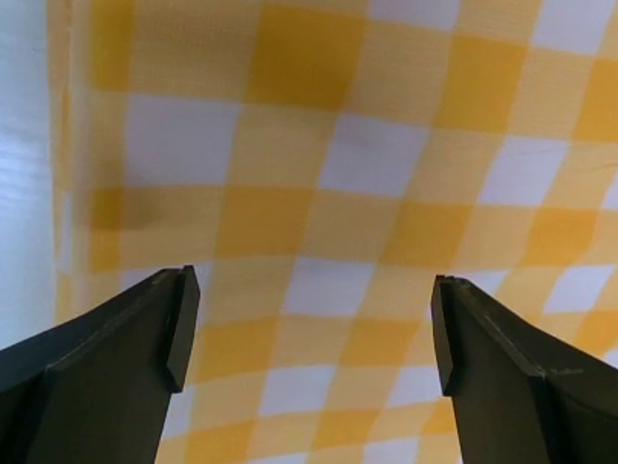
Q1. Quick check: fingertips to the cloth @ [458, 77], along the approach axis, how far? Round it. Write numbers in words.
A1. Six centimetres

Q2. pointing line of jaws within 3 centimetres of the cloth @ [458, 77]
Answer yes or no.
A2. No

